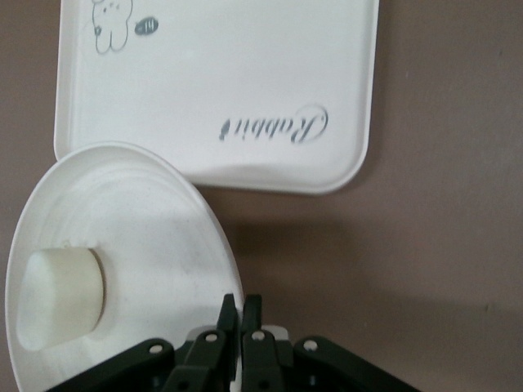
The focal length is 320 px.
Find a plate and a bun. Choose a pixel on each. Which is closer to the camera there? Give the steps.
Plate: at (114, 245), depth ~ 21.0 cm
Bun: at (60, 298), depth ~ 18.8 cm
Compare the depths: 18.8 < 21.0
Answer: bun
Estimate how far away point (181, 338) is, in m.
0.187
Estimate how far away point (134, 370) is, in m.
0.098
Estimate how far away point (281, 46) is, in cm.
23.0
